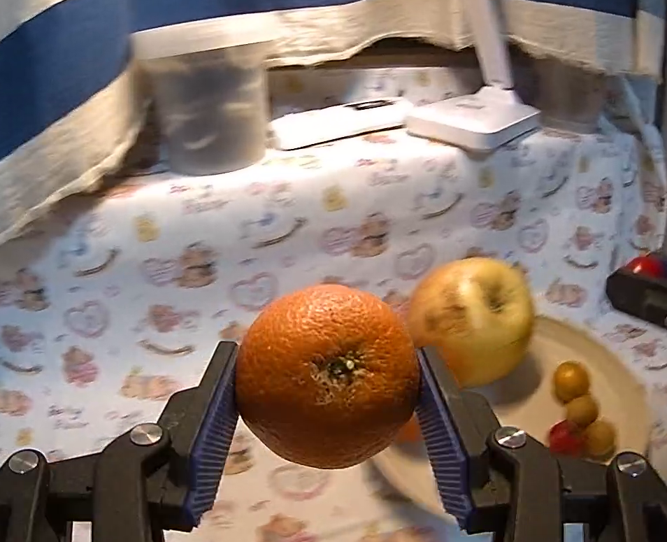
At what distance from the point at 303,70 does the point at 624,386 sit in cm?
38.0

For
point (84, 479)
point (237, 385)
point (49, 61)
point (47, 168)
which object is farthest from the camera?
point (47, 168)

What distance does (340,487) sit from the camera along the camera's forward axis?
233mm

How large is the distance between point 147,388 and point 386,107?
1.009 feet

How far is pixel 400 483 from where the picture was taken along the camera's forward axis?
0.707ft

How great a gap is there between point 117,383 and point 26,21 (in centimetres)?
26.5

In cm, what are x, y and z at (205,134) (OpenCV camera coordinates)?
(-8.7, -9.2, 27.2)

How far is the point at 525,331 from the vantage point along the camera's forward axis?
25.8 centimetres

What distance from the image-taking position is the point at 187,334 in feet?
1.042

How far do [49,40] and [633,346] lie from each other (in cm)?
50.8

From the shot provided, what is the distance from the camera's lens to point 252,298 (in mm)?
322

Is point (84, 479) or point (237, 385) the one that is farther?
point (237, 385)

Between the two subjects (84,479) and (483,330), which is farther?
(483,330)

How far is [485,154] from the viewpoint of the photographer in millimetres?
325

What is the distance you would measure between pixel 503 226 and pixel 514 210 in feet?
0.059

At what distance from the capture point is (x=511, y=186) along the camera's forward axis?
349 millimetres

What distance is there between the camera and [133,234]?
26.7 cm

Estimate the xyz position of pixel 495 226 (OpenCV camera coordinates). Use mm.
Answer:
(146, -39, 366)

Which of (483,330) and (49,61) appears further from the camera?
(483,330)

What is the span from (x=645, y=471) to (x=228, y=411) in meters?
0.094

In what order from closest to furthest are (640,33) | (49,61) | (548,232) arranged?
1. (49,61)
2. (640,33)
3. (548,232)

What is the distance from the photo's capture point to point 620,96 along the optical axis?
38.0cm

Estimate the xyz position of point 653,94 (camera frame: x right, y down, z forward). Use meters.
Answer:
(0.374, -0.196, 0.364)
